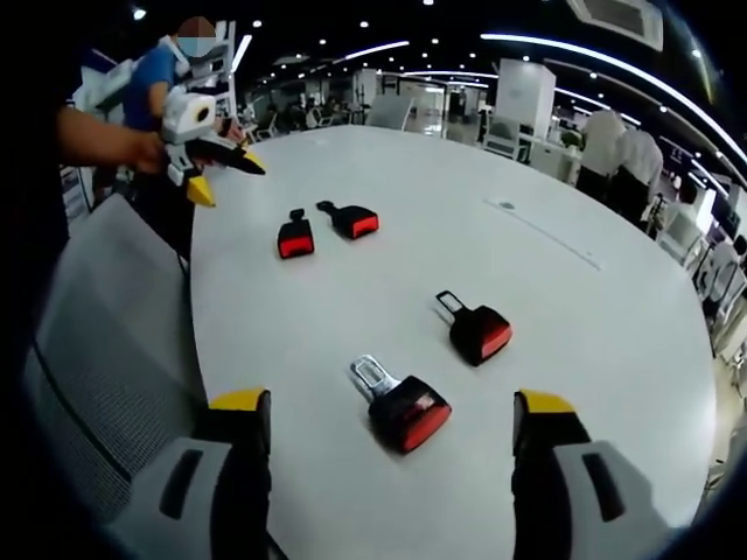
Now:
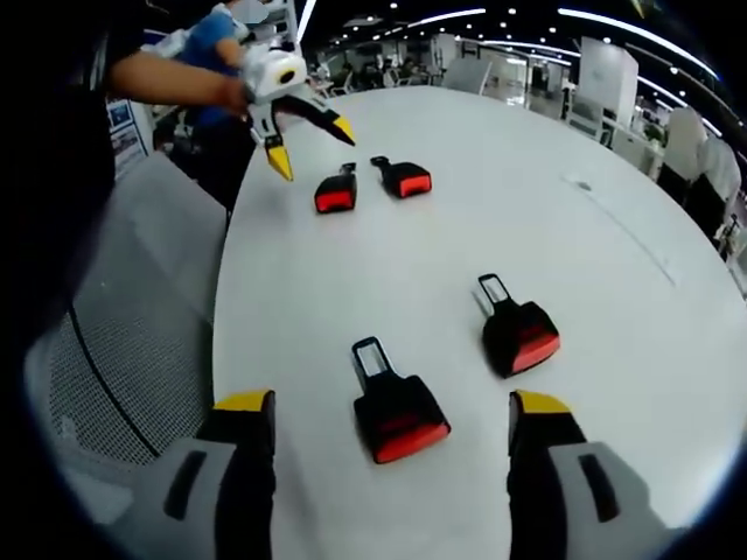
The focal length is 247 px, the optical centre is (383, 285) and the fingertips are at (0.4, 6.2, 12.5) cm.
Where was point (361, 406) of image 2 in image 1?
[374, 412]
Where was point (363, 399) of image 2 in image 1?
[373, 406]
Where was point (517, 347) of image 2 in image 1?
[482, 340]
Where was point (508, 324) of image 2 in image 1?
[468, 326]
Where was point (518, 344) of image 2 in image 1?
[482, 338]
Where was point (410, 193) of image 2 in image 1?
[361, 233]
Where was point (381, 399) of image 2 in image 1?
[390, 400]
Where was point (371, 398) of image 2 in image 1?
[381, 402]
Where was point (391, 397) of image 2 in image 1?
[399, 396]
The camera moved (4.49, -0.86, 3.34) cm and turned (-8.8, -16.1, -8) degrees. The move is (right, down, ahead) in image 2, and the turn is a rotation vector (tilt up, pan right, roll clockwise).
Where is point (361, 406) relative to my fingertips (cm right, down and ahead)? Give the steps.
Match in image 1: (374, 412)
Lens distortion: small
Corrected for the turn = (374, 412) rotated by (8.8, 16.1, 8) degrees = (428, 371)
Shift in x = 428 − 361 = 67 px
Pixels from centre = 428 − 383 = 45 px
Depth = (focal length × move right − pixels from centre × move ahead) / shift = (247 × 4.49 − 45 × 3.34) / 67 = (1109.03 − 150.3) / 67 = 958.73 / 67 = 14.3 cm
Right of the camera ≈ -1.4 cm
Down from the camera ≈ 7.7 cm
From the fingertips = (right, down, depth) − fingertips = (-1.4, 7.7, 14.3) − (0.4, 6.2, 12.5) = (-1.8, 1.5, 1.8) cm
Would the fingertips close on that exact spot? no
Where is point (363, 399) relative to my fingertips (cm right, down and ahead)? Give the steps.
Match in image 1: (373, 406)
Lens distortion: small
Corrected for the turn = (373, 406) rotated by (8.8, 16.1, 8) degrees = (428, 366)
Shift in x = 428 − 363 = 65 px
Pixels from centre = 428 − 383 = 45 px
Depth = (focal length × move right − pixels from centre × move ahead) / shift = (247 × 4.49 − 45 × 3.34) / 65 = (1109.03 − 150.3) / 65 = 958.73 / 65 = 14.7 cm
Right of the camera ≈ -1.3 cm
Down from the camera ≈ 7.3 cm
From the fingertips = (right, down, depth) − fingertips = (-1.3, 7.3, 14.7) − (0.4, 6.2, 12.5) = (-1.7, 1.1, 2.2) cm
Would the fingertips close on that exact spot? no
